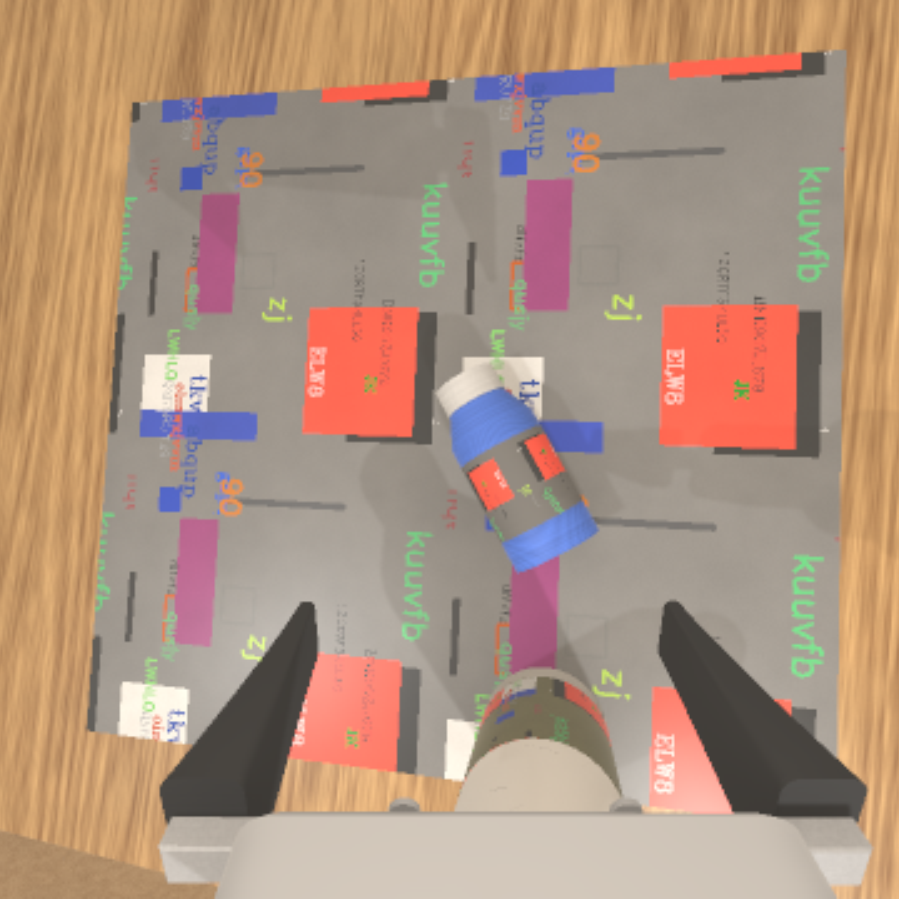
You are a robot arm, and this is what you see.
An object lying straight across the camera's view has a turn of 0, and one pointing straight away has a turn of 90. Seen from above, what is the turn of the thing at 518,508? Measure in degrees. 62 deg
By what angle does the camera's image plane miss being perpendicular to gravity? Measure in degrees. 10 deg
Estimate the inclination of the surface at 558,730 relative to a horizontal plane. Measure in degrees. 90 deg
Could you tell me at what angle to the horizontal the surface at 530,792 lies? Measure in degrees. 60 deg
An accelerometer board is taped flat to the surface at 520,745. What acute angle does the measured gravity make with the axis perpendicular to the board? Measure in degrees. 89 deg
